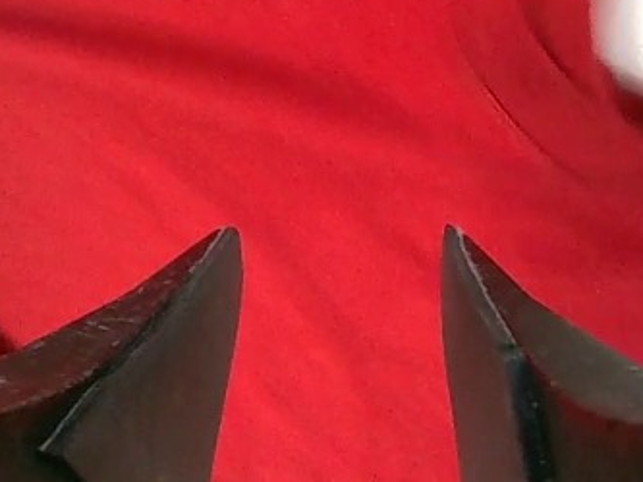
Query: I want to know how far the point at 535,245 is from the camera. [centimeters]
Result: I'd say 22.7 centimeters.
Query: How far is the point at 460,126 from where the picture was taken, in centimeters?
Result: Looks like 22.4 centimeters.
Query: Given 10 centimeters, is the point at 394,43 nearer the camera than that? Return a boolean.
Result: False
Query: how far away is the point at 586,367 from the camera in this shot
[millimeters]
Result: 82 millimeters or so.
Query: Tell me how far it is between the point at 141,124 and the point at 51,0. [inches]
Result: roughly 2.2 inches
